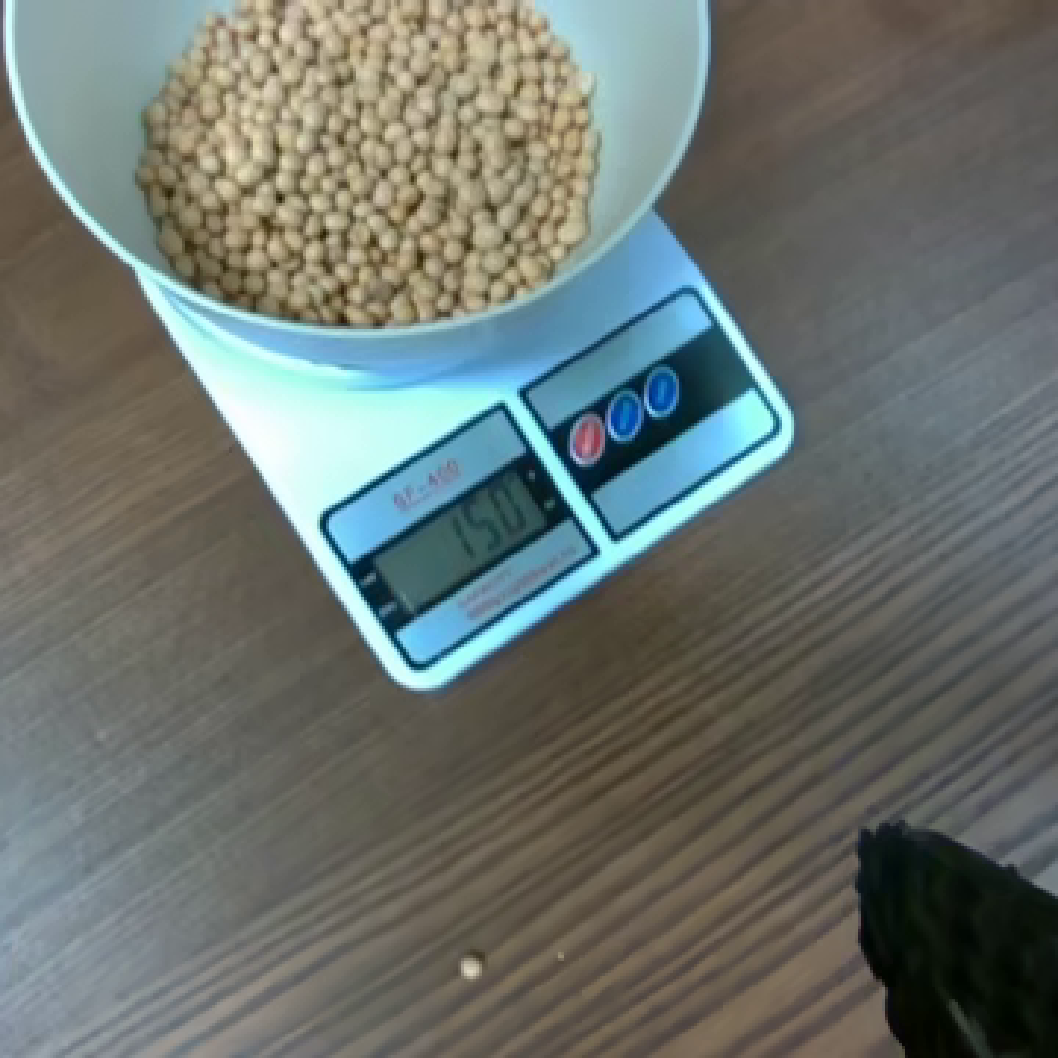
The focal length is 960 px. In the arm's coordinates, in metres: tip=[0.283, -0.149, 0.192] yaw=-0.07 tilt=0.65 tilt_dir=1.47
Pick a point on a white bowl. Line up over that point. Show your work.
White bowl: at (92, 48)
Where the gripper would land: (424, 766)
Gap right in the image ≈ -0.089 m
Gap up in the image ≈ 0.188 m
Image right, in the arm's axes = (cos(yaw), sin(yaw)) = (cos(-0.07), sin(-0.07)) = (0.998, -0.070)
Image up, in the arm's axes = (-sin(yaw), cos(yaw)) = (0.070, 0.998)
Move = gap right × image right + gap up × image up = -0.089 × (0.998, -0.070) + 0.188 × (0.070, 0.998) = (-0.076, 0.194) m
Goal = tip + move = (0.283, -0.149) + (-0.076, 0.194) = (0.207, 0.045) m
Distance to move = √((-0.076)² + 0.194²) = 0.208 m
Lined up before the move (within 0.02 m)? 0.208 ≥ 0.02, so no
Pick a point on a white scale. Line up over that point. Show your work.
White scale: at (477, 486)
Where the gripper would land: (424, 766)
Gap right in the image ≈ 0.015 m
Gap up in the image ≈ 0.083 m
Image right, in the arm's axes = (cos(yaw), sin(yaw)) = (cos(-0.07), sin(-0.07)) = (0.998, -0.070)
Image up, in the arm's axes = (-sin(yaw), cos(yaw)) = (0.070, 0.998)
Move = gap right × image right + gap up × image up = 0.015 × (0.998, -0.070) + 0.083 × (0.070, 0.998) = (0.021, 0.082) m
Goal = tip + move = (0.283, -0.149) + (0.021, 0.082) = (0.304, -0.067) m
Distance to move = √(0.021² + 0.082²) = 0.085 m
Lined up before the move (within 0.02 m)? 0.085 ≥ 0.02, so no
